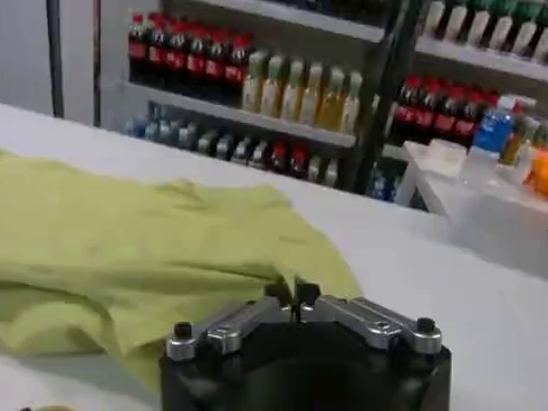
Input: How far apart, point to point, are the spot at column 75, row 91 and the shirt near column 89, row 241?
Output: 203.1 cm.
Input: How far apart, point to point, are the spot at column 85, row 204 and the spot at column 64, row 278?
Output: 14.6 cm.
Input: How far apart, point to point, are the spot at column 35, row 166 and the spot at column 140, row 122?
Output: 106.4 cm.
